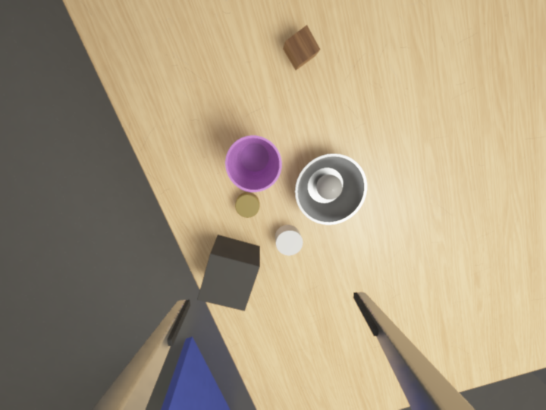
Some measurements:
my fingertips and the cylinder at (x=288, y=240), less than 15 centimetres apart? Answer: No.
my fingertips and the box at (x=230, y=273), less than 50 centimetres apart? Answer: Yes.
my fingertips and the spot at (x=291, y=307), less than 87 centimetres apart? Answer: Yes.
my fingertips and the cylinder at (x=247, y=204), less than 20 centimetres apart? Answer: No.
